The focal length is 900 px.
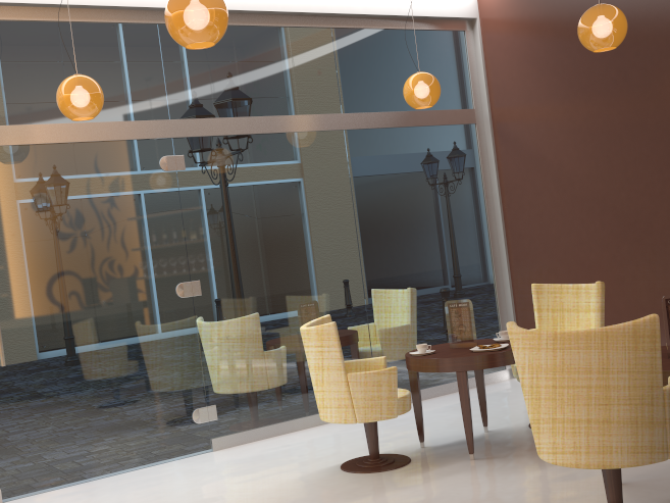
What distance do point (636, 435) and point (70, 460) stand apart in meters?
4.13

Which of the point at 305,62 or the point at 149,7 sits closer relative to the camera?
the point at 149,7

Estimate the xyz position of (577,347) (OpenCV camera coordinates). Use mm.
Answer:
(1072, 425, 4042)

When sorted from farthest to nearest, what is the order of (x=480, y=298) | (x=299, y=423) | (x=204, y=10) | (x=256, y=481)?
(x=480, y=298) → (x=299, y=423) → (x=256, y=481) → (x=204, y=10)

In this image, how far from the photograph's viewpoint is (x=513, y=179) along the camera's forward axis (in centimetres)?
868

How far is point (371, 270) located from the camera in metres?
8.05

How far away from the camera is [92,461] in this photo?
6567 millimetres

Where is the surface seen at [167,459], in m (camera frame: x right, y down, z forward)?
(-1.29, 1.60, 6.89)

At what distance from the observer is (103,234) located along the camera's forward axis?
22.1ft

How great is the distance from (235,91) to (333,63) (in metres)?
1.03

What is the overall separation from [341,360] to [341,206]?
244 cm

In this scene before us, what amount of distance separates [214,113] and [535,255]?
10.9ft

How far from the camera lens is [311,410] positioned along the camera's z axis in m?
7.62

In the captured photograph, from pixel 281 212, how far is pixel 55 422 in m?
2.50

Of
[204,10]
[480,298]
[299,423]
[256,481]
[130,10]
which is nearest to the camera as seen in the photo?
[204,10]

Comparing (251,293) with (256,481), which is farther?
(251,293)

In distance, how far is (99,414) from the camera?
6.62 metres

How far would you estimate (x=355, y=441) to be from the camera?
6875 mm

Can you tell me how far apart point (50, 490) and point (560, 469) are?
3.54 meters

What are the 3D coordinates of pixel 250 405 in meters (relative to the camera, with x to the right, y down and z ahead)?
(-0.69, 1.25, 7.31)

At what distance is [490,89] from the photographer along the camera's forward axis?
8811 millimetres

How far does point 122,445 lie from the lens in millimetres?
6704

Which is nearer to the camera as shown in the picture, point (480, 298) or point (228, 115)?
point (228, 115)
